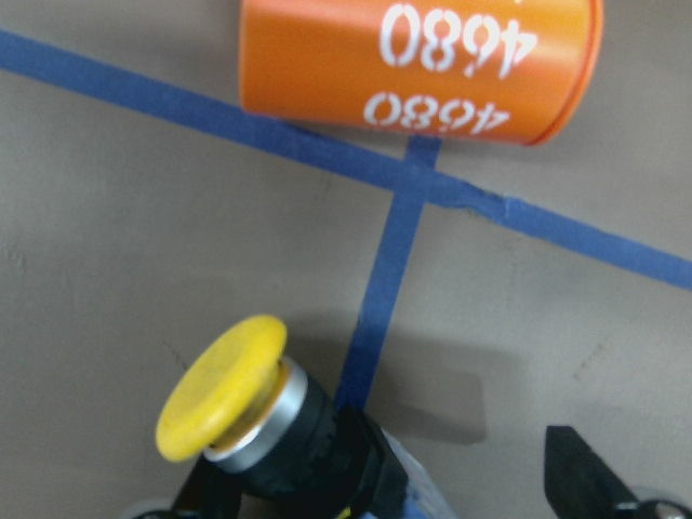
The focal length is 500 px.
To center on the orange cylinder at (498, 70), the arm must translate right.
